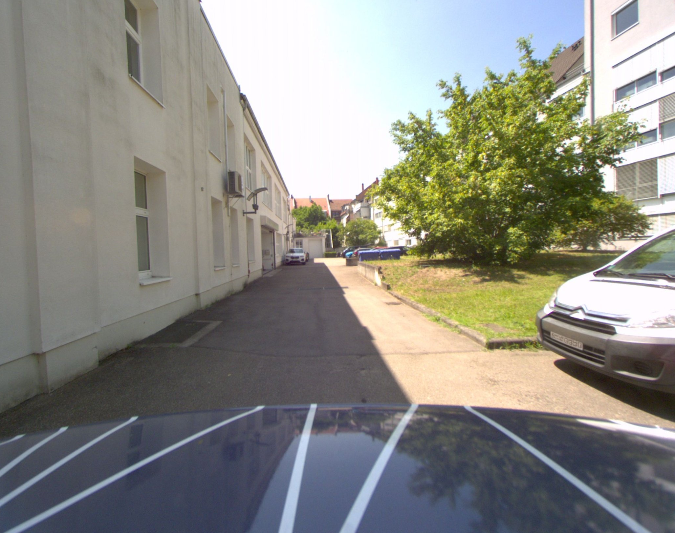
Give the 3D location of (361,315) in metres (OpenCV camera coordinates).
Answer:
(0.59, 1.27, 7.97)

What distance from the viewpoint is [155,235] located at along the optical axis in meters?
6.00

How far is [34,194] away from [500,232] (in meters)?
13.4

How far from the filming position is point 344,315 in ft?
26.4

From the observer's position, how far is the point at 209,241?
8.69m

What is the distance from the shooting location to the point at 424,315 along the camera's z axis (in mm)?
7321

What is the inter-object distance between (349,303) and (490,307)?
13.1 feet

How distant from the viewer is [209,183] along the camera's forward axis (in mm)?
8726

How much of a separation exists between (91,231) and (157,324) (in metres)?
2.54

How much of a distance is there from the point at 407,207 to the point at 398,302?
6.36m

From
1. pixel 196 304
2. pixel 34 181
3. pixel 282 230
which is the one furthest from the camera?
pixel 282 230

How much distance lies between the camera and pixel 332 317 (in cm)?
779

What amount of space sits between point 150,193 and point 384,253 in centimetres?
1421

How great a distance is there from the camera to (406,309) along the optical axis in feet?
28.0

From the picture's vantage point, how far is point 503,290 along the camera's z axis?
8922mm

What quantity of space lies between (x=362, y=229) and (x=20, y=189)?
57.8 meters

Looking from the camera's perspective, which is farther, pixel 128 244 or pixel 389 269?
pixel 389 269

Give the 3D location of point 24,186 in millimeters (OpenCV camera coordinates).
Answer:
(-3338, -851, 2897)

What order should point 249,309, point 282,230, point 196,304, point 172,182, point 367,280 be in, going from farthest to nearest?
point 282,230 → point 367,280 → point 249,309 → point 196,304 → point 172,182

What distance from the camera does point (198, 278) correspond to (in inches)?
297

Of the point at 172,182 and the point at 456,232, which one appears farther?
the point at 456,232

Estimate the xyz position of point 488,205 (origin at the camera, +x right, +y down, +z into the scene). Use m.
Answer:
(6.30, -2.59, 13.10)
